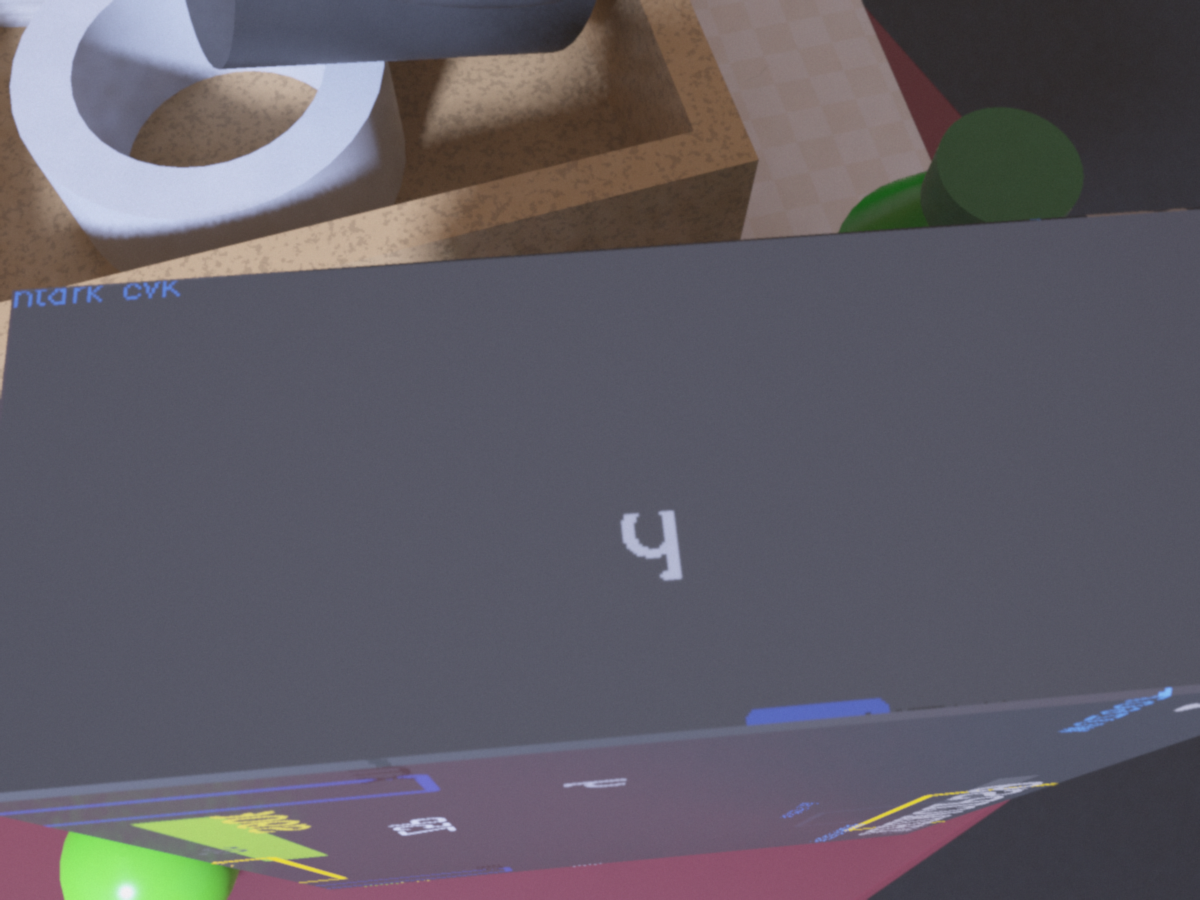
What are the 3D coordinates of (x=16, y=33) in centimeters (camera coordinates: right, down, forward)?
(-20.7, -14.8, 42.1)

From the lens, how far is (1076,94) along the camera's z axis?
1.409 m

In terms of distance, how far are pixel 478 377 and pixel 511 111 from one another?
11.32 inches

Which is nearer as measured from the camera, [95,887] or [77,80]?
[95,887]

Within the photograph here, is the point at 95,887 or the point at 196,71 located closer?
the point at 95,887

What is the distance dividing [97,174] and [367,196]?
0.257 ft

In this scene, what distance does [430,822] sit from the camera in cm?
18.5

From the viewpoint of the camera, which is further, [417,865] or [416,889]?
[416,889]

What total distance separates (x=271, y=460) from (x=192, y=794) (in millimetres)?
39

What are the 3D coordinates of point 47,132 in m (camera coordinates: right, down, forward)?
(-0.161, -0.093, 0.347)

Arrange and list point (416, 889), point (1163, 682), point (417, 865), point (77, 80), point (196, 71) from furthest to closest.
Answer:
point (196, 71), point (77, 80), point (416, 889), point (417, 865), point (1163, 682)

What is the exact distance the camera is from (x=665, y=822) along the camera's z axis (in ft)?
0.730

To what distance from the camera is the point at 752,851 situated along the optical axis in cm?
32.4

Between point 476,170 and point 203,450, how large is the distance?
277 millimetres

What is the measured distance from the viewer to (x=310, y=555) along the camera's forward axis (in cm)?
13.7

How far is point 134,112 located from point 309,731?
331 millimetres

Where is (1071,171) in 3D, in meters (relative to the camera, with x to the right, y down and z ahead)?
(0.097, -0.057, 0.243)

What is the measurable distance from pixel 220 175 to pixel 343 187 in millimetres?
36

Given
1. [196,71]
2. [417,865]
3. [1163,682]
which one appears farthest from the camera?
[196,71]

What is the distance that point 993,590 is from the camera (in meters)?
0.136

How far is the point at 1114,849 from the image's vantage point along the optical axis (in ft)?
3.542

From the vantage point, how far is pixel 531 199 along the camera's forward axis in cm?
31.2

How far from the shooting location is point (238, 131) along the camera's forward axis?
0.406 metres
